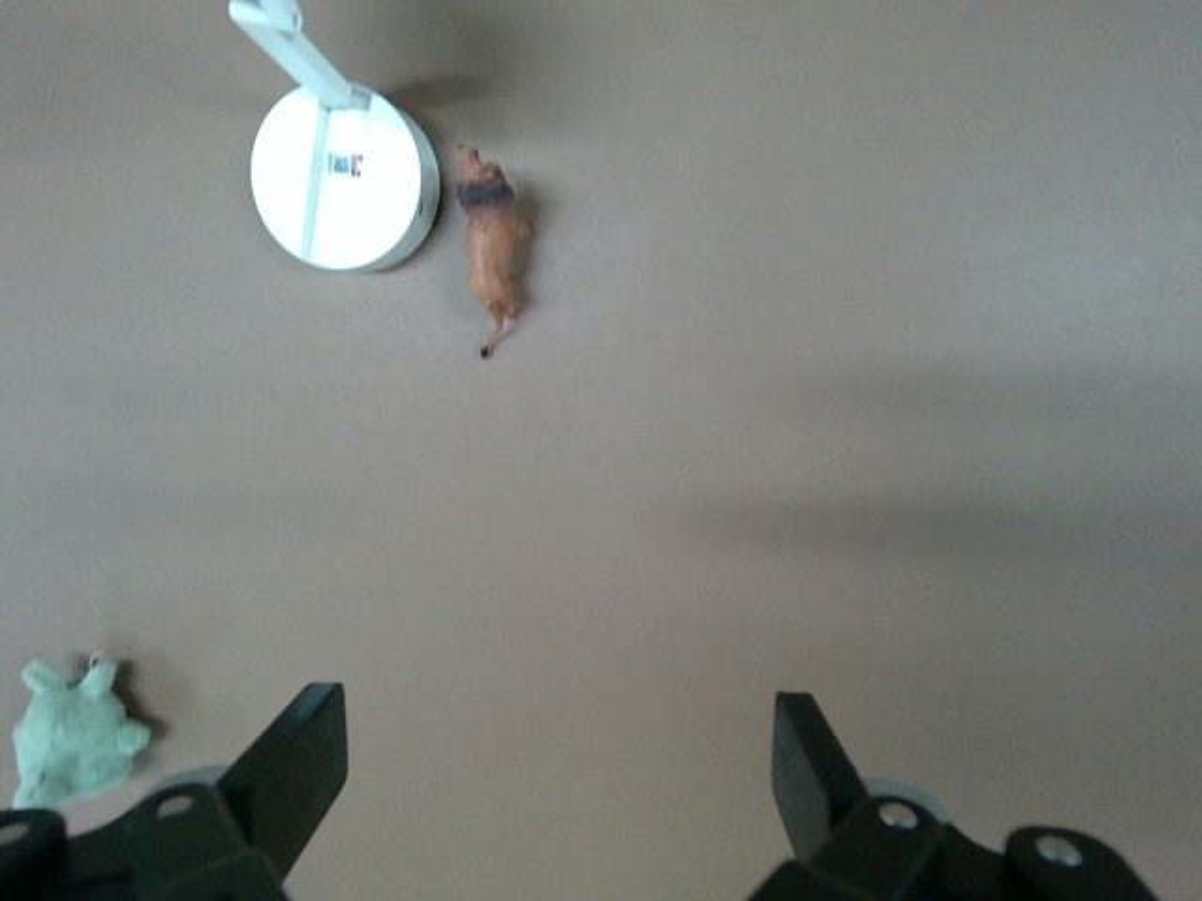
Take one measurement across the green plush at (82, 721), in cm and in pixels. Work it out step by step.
True size: about 10.1 cm
Opposite edges: (82, 669), (82, 798)
Apparent size = 798 - 669 = 129 px
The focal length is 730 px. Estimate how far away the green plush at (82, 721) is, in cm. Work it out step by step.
Depth = focal length * true size / apparent size = 730 * 10.1 / 129 = 57.2 cm
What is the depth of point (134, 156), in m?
0.521
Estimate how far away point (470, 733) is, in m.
0.572
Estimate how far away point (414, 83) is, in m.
0.489
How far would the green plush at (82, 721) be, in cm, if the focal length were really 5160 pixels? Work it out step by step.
Depth = focal length * true size / apparent size = 5160 * 10.1 / 129 = 404.0 cm
